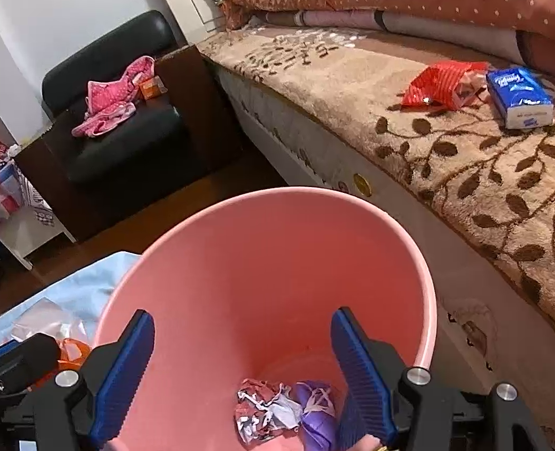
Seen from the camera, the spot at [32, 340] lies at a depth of 4.2 in.
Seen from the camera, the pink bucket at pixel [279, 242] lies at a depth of 10.4 in.
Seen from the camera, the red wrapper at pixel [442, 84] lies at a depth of 11.0 in.
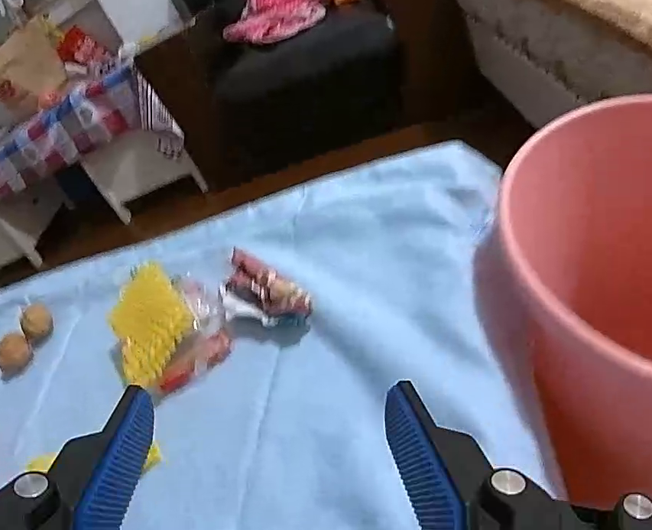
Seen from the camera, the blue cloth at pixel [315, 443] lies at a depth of 8.4 in.
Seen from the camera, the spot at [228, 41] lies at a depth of 54.9 in.
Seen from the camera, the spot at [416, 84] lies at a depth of 49.3 in.
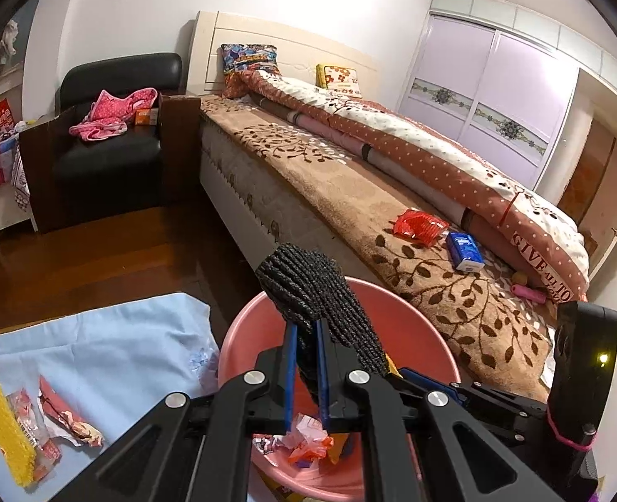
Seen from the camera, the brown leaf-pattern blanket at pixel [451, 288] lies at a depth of 13.5 in.
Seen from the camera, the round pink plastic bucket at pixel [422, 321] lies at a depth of 9.9 in.
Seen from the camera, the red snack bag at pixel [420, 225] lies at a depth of 15.9 in.
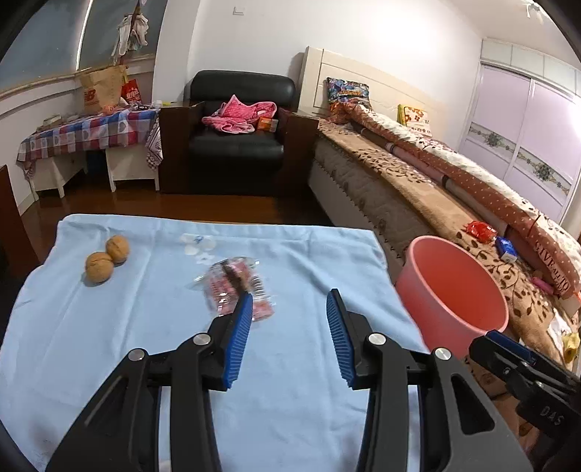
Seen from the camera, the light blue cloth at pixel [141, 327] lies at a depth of 6.9 in.
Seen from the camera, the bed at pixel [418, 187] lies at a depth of 26.2 in.
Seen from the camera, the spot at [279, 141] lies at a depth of 51.6 in.
